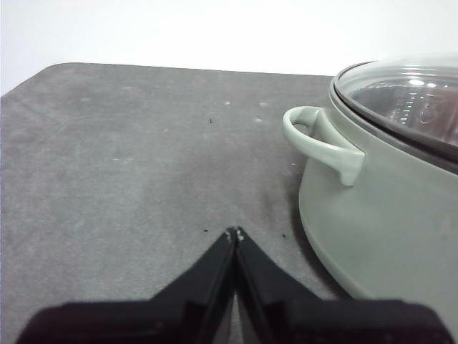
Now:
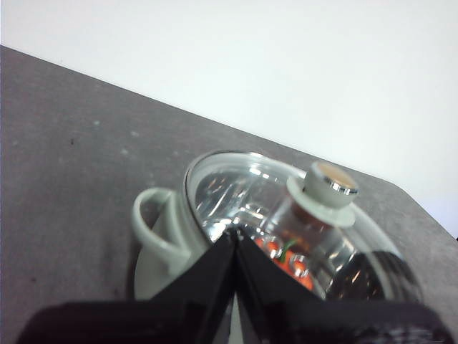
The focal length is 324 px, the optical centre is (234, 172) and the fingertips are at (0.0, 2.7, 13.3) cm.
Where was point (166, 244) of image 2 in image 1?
[332, 146]
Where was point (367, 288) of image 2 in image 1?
out of view
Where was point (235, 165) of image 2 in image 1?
[390, 79]
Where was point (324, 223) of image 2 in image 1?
out of view
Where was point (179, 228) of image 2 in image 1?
[342, 135]
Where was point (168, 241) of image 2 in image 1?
[333, 145]
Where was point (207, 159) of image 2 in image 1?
[350, 73]
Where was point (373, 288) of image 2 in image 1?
out of view
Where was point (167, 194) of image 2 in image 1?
[316, 111]
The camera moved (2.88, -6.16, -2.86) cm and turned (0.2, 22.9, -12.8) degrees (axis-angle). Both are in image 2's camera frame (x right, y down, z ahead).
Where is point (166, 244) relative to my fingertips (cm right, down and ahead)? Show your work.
Match in image 1: (332, 146)
Lens distortion: small
Without the rotation = (332, 146) rotated by (-0.2, -22.9, 12.8) degrees = (204, 155)
Shift in y = 155 - 244 = -89 px
Pixels from centre = 155 - 172 = -17 px
Depth = (focal length × move down - pixels from centre × move ahead) / shift = (324 × (-6.16) - (-17) × (-2.86)) / (-89) = (-1995.84 - 48.62) / (-89) = -2044.46 / (-89) = 23.0 cm
Right of the camera = (x - centre x) × depth / focal length = (166 - 234) × 23.0 / 324 = -4.8 cm
Down from the camera = (y - centre y) × depth / focal length = (244 - 172) × 23.0 / 324 = 5.1 cm
From the fingertips = (right, down, depth) - fingertips = (-4.8, 5.1, 23.0) - (0.0, 2.7, 13.3) = (-4.8, 2.4, 9.7) cm
If I closed now, would that point be between the fingertips? no
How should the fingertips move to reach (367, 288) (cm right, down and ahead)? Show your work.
Match in image 1: out of view, so can't triangulate
Depth ≈ 32.3 cm
Right of the camera ≈ 13.1 cm
Down from the camera ≈ 11.5 cm
From the fingertips = (right, down, depth) - fingertips = (13.1, 11.5, 32.3) - (0.0, 2.7, 13.3) = (13.1, 8.8, 19.0) cm
If I closed now, would that point be between the fingertips? no
